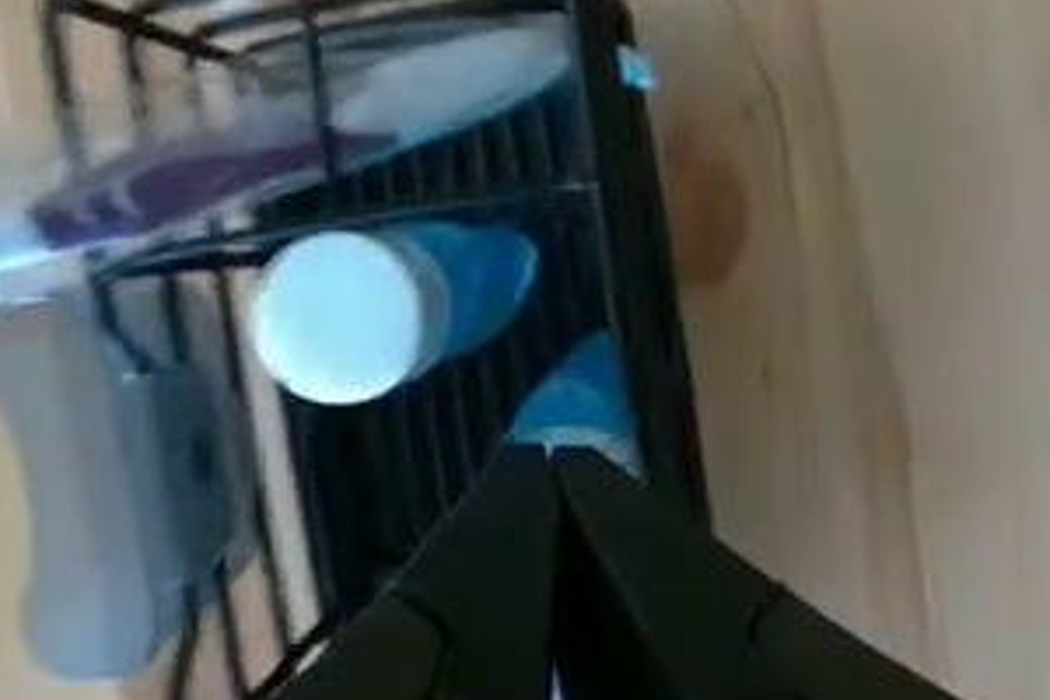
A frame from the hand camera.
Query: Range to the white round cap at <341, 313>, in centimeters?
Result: 14.7 centimeters.
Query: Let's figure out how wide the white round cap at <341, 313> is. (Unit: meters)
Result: 0.023 meters.
